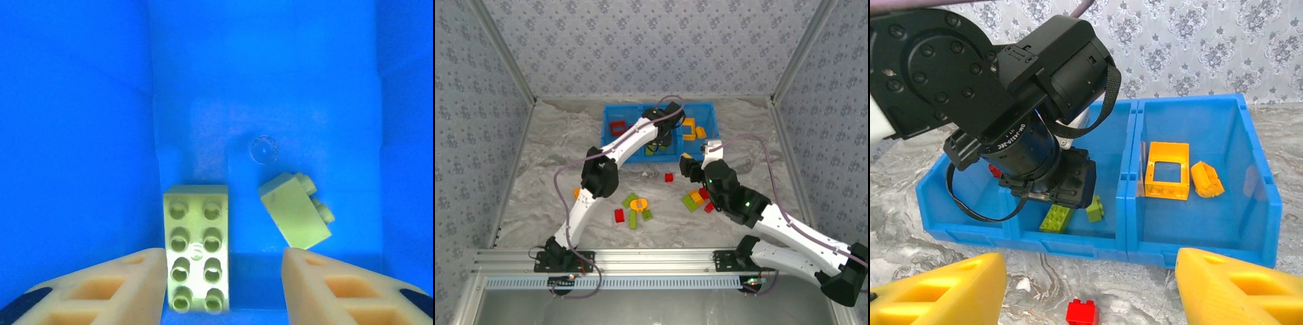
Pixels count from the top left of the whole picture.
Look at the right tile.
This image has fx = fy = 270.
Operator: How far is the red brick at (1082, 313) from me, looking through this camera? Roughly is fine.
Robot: 29 cm
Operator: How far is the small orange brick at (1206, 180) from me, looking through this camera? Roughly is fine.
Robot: 39 cm
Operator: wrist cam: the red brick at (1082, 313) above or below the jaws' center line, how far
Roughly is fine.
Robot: down 20 cm
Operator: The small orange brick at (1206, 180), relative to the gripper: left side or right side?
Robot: right
